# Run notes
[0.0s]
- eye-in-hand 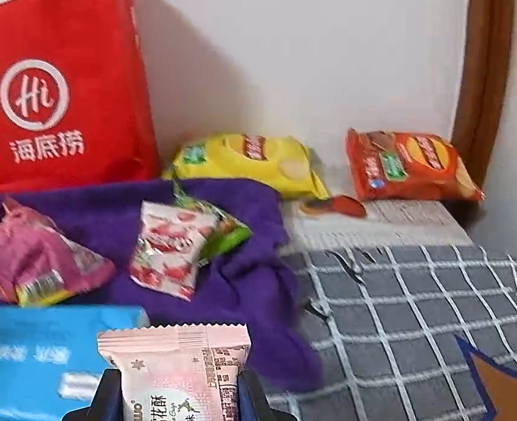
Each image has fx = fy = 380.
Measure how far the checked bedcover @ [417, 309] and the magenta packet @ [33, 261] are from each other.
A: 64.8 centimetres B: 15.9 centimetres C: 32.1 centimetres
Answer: C
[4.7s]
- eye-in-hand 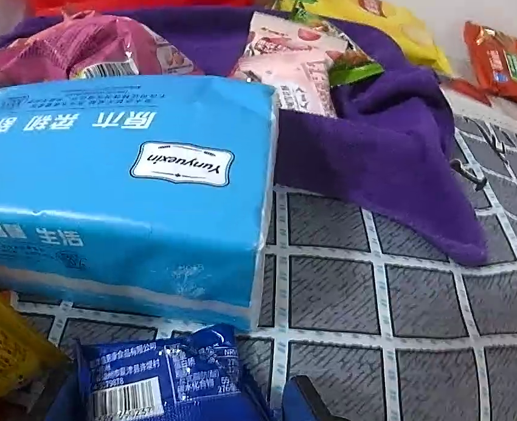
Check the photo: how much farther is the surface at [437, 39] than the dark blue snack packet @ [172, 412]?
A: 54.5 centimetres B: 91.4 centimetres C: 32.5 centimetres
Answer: C
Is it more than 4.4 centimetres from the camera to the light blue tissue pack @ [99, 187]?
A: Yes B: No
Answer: A
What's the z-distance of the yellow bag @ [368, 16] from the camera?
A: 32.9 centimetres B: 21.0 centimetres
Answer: A
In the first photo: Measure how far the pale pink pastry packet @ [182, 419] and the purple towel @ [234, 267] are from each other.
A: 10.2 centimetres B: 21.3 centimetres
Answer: B
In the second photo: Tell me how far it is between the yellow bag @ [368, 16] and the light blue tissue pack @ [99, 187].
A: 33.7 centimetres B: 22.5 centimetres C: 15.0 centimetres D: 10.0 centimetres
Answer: A
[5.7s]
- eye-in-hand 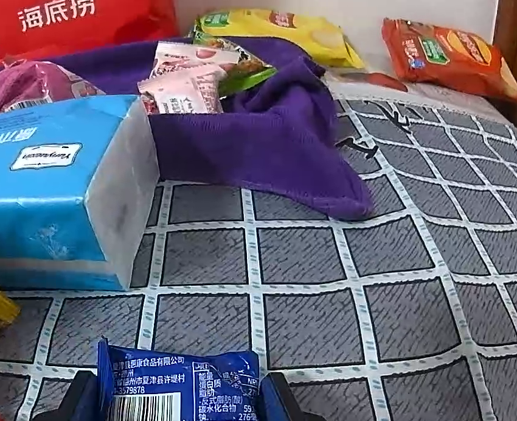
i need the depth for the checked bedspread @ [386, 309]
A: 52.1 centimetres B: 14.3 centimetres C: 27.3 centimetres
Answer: B
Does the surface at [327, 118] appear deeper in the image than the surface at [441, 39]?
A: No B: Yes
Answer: A
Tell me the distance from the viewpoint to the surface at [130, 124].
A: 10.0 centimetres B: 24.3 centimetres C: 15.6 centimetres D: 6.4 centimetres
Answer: C
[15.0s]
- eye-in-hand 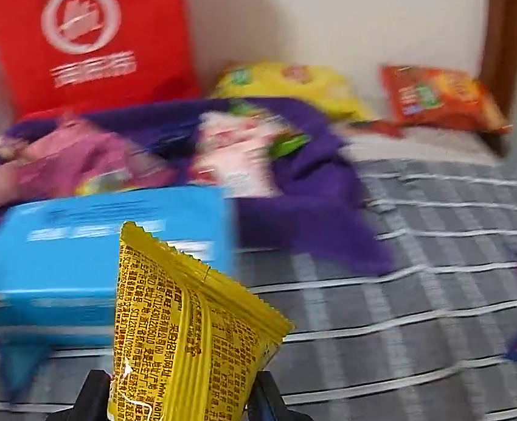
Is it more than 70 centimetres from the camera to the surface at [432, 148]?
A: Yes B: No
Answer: B
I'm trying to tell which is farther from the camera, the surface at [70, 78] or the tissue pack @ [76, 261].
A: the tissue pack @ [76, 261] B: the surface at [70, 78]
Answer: B
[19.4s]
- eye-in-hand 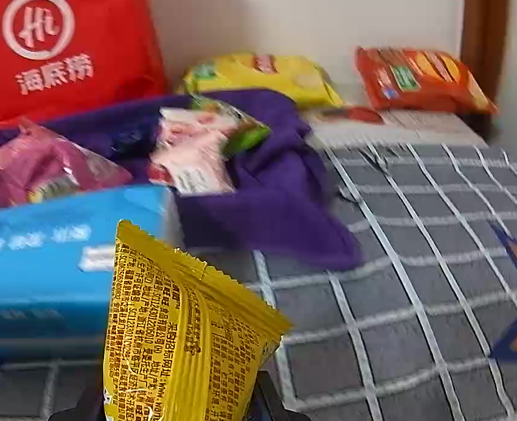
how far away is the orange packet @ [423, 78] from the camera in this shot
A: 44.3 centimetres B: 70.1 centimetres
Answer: A
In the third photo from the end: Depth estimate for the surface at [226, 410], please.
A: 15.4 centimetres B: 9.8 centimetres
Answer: B
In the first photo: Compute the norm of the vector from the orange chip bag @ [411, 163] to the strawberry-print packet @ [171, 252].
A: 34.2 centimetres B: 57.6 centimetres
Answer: A
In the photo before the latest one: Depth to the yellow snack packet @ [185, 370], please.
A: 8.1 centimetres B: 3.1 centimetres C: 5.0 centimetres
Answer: A
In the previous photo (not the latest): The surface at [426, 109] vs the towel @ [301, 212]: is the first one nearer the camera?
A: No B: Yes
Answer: A
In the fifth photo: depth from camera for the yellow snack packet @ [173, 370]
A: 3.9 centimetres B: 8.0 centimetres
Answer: B
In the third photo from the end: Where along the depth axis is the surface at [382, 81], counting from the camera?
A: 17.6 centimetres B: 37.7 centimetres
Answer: B
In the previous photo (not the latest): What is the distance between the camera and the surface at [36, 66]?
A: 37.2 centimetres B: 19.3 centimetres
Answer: A
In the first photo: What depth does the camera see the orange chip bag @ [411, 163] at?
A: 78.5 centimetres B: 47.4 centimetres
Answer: B
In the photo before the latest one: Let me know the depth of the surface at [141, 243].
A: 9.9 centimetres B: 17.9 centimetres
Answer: A
